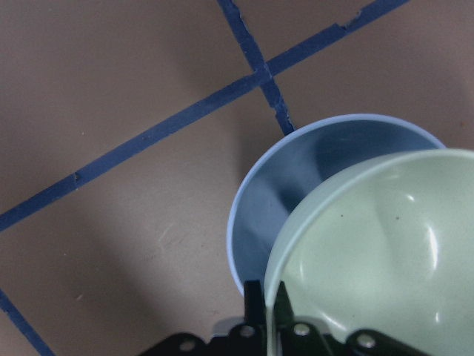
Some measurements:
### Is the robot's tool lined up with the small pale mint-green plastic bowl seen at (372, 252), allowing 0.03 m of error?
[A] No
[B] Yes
A

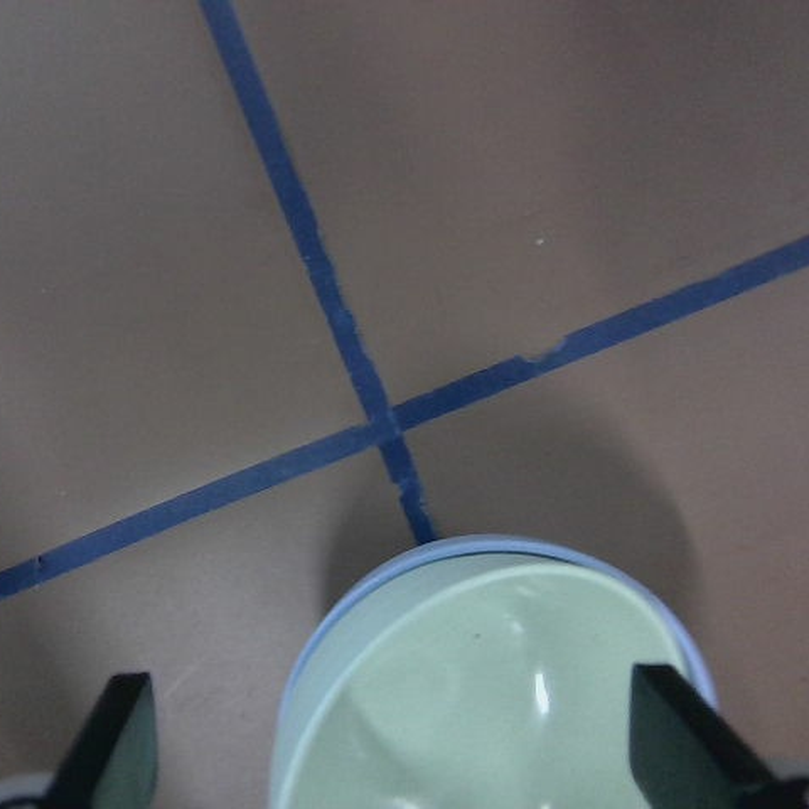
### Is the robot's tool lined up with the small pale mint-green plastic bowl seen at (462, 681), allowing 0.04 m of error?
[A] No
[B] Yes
A

